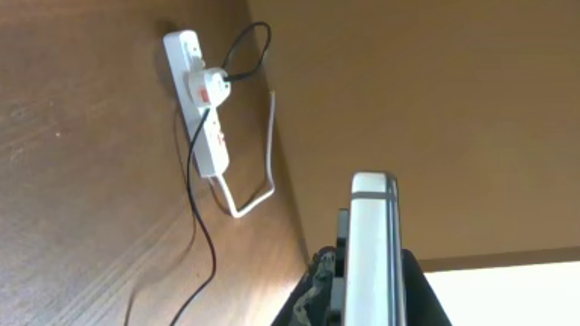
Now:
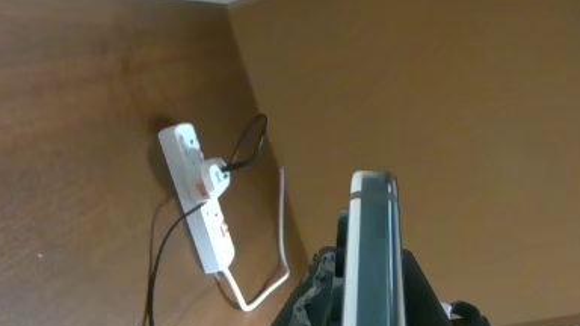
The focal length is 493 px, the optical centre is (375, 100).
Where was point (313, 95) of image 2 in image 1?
[310, 21]
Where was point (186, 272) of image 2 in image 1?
[185, 172]
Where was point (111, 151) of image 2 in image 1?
[120, 47]
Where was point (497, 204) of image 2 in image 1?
[478, 143]
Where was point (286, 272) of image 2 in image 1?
[271, 188]
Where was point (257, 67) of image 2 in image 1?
out of view
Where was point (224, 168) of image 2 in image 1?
[226, 78]
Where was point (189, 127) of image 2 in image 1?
[193, 35]
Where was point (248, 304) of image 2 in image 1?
[238, 210]
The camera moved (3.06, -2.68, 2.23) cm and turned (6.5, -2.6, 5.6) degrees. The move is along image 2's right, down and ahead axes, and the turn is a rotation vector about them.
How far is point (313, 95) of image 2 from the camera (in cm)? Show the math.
Same point in image 1: (310, 21)
Lens distortion: small
Corrected for the turn = (310, 21) rotated by (-6.5, 2.6, -5.6) degrees = (329, 83)
Parallax in x = 329 - 313 = 16 px
Pixels from centre = 329 - 375 = -46 px
Depth = (focal length * move right - pixels from centre * move ahead) / parallax = (493 * 3.06 - (-46) * 2.23) / 16 = (1508.58 - (-102.58)) / 16 = 1611.16 / 16 = 100.7 cm
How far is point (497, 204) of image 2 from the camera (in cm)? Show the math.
Same point in image 1: (478, 143)
Lens distortion: small
Corrected for the turn = (478, 143) rotated by (-6.5, 2.6, -5.6) degrees = (510, 189)
Parallax in y = 189 - 204 = -15 px
Pixels from centre = 189 - 100 = 89 px
Depth = (focal length * move down - pixels from centre * move ahead) / parallax = (493 * (-2.68) - 89 * 2.23) / (-15) = (-1321.24 - 198.47) / (-15) = -1519.71 / (-15) = 101.3 cm
